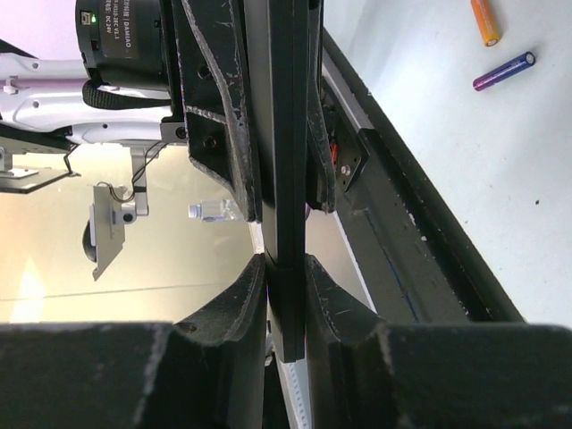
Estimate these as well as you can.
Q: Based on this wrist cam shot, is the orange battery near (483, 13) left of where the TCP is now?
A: no
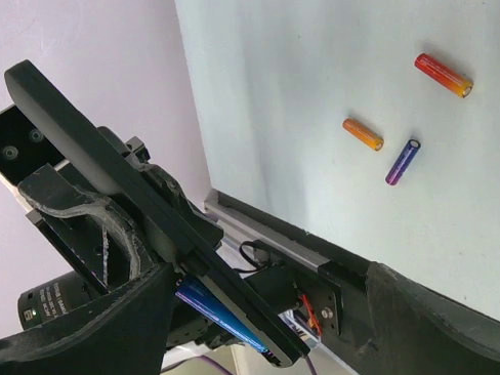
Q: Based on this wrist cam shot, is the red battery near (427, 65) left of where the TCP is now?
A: no
